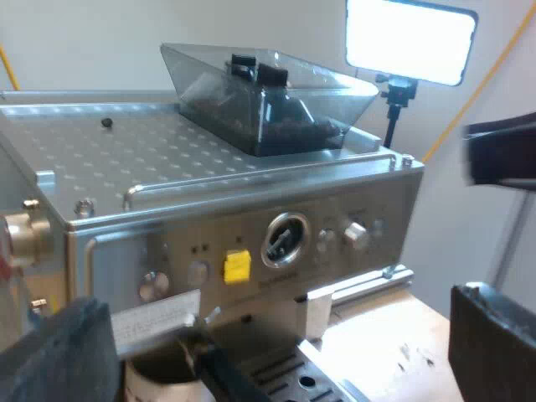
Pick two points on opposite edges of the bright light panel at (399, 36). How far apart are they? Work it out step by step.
Physical span ≈ 25.9 cm
Edge pixels: (346, 26), (469, 49)
Span in pixels = √((469 − 346)² + (49 − 26)²) = 125 px
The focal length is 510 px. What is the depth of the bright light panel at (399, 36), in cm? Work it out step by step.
Distance from the camera = focal length × physical span / span in pixels = 510 × 25.9 / 125 = 105.7 cm
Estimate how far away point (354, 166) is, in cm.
41.4
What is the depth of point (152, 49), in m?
1.006
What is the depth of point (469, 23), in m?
0.929
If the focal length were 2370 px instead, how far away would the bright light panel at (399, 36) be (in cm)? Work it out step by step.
Distance from the camera = focal length × physical span / span in pixels = 2370 × 25.9 / 125 = 491.1 cm
